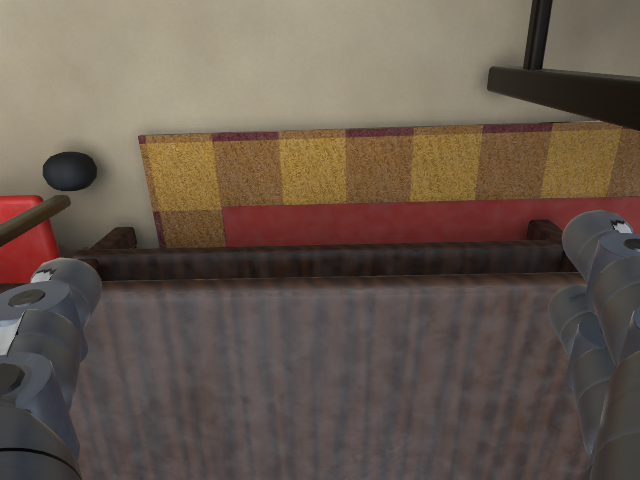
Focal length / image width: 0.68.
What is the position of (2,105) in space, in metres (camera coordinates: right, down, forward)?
(-0.833, -0.353, 1.150)

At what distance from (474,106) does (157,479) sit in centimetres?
118.4

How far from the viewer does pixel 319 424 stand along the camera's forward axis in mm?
927

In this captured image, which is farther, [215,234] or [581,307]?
[215,234]

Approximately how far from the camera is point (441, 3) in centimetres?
103.2

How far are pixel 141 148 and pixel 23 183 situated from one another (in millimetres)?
377

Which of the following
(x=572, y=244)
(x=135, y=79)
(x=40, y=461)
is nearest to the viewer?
(x=40, y=461)

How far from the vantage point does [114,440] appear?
3.151 ft

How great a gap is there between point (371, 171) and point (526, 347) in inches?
22.64

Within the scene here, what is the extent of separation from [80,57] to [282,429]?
1.020 metres

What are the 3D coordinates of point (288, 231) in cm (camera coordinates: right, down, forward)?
(-8.9, -2.4, 124.4)

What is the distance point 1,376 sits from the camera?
76 mm

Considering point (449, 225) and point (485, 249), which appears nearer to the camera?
point (485, 249)

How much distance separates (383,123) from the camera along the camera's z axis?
1144mm

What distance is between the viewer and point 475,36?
105.8cm

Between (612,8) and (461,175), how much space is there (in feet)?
1.649

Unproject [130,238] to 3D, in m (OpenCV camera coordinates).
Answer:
(-0.540, -0.004, 1.248)

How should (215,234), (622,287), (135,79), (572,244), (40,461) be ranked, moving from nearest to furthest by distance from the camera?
(40,461) → (622,287) → (572,244) → (135,79) → (215,234)

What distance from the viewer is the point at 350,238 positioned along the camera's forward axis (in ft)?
4.093

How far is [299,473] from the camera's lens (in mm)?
987

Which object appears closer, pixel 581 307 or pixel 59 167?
pixel 581 307

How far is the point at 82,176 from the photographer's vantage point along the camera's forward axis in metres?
1.121

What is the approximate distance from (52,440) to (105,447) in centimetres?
108.8
